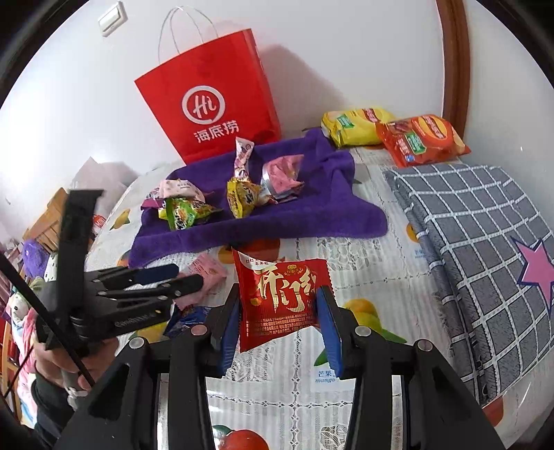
Q1. Point (166, 193) vs point (321, 123), which is nearer the lens? Answer in JSON.
A1. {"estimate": "point (166, 193)"}

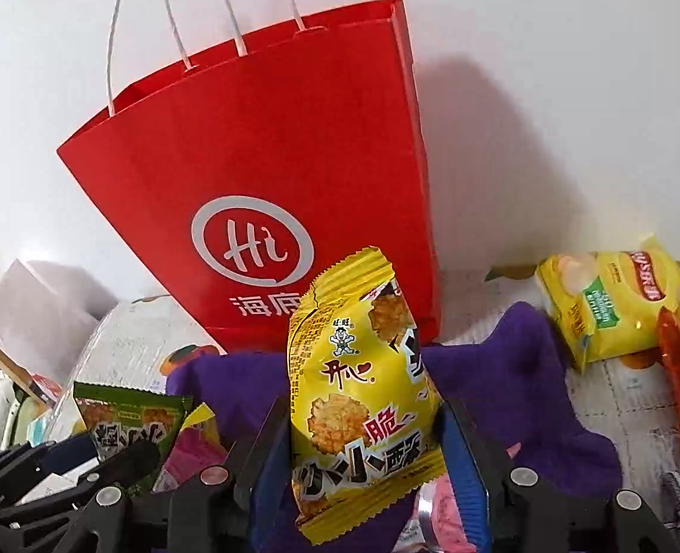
Q2. Point (361, 436) vs point (485, 173), which is nearer the lens? Answer in JSON.
A2. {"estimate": "point (361, 436)"}

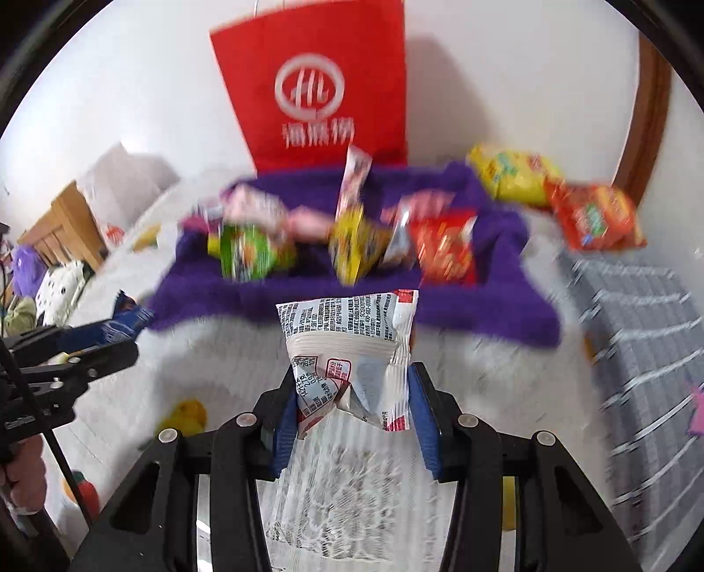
Q3. Point (523, 225) vs point (342, 203), which is nearer the lens? Answer in JSON.
A3. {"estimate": "point (523, 225)"}

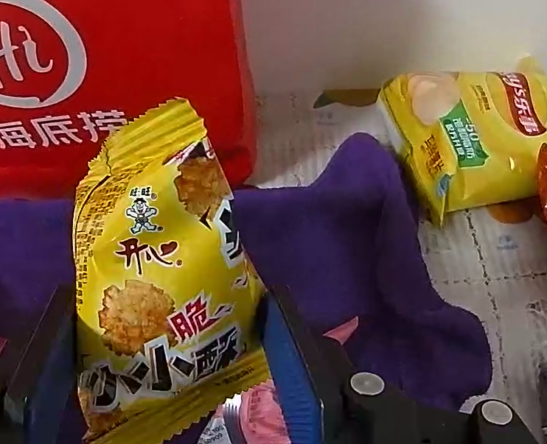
Q4. Point (115, 61) vs point (429, 289), which is nearer the lens? Answer in JSON.
A4. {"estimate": "point (115, 61)"}

